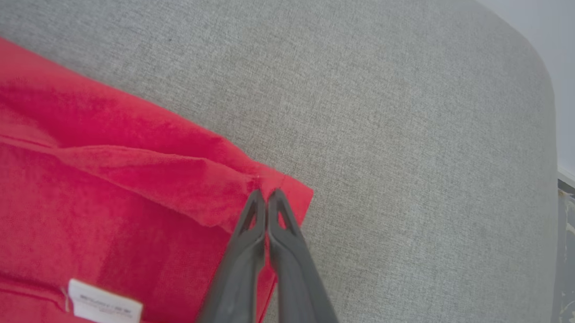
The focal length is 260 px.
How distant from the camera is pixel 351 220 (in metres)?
0.154

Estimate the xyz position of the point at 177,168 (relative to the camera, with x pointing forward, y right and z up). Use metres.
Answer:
(0.119, -0.052, -0.003)

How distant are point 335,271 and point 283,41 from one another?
0.142m

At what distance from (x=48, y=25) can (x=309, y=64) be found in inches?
5.49

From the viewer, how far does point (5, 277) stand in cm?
9.4

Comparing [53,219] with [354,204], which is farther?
[354,204]

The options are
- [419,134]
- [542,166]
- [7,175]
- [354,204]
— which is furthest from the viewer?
[542,166]

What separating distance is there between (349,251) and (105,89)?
5.99 inches

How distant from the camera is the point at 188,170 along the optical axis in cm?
12.0

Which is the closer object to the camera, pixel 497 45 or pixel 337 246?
pixel 337 246

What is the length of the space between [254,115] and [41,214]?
4.38 inches

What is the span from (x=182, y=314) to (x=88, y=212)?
64 millimetres

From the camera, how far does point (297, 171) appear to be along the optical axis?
149 mm

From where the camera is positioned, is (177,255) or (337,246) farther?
(337,246)

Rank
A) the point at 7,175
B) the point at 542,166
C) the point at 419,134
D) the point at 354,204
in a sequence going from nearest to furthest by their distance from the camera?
the point at 7,175 < the point at 354,204 < the point at 419,134 < the point at 542,166

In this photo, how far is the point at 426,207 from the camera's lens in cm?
17.5

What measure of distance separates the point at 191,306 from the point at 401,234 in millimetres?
132

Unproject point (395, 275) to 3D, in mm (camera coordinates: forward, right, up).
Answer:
(156, 68, -72)

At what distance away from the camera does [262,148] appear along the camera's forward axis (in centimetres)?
14.5

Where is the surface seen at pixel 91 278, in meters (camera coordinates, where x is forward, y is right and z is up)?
(0.104, -0.088, -0.052)

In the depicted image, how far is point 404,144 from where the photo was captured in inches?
7.14

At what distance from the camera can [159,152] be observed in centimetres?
12.1

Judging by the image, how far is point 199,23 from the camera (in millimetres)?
151
